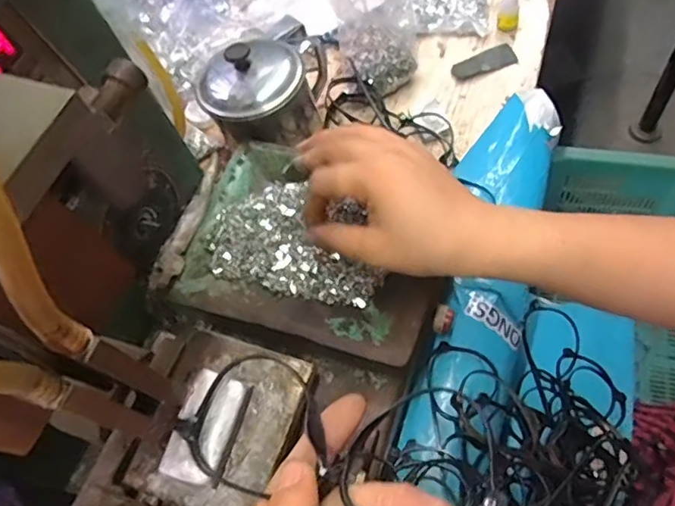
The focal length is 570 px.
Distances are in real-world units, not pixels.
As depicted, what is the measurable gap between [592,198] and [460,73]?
0.845 metres

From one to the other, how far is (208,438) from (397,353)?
164 millimetres

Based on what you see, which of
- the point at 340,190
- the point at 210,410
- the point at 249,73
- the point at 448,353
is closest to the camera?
the point at 210,410

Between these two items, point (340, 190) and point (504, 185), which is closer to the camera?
point (340, 190)

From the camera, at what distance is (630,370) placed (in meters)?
0.662

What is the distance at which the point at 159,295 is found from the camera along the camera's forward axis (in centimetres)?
45.5

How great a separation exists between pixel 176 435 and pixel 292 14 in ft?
1.997

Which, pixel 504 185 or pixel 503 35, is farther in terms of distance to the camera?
pixel 503 35

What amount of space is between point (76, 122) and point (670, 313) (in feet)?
1.133

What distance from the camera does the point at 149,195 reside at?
44.0cm

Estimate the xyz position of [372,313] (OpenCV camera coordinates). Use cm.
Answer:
(2.7, 4.5, 42.5)

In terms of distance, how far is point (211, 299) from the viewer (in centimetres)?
44.7

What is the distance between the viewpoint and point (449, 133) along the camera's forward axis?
1.908 ft

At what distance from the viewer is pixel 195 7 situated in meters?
0.696

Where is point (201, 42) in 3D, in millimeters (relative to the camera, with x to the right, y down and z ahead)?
(-155, -244, 682)

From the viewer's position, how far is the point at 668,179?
1.224 meters

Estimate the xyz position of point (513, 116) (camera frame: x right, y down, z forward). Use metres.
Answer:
(0.184, -0.143, 0.583)

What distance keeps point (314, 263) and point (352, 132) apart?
109 millimetres

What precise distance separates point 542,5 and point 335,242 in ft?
1.843

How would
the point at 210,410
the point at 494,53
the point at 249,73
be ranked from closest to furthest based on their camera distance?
the point at 210,410 < the point at 249,73 < the point at 494,53

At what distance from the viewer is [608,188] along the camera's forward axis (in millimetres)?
1302

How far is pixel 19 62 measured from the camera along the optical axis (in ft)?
0.962

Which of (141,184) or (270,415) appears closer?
(141,184)
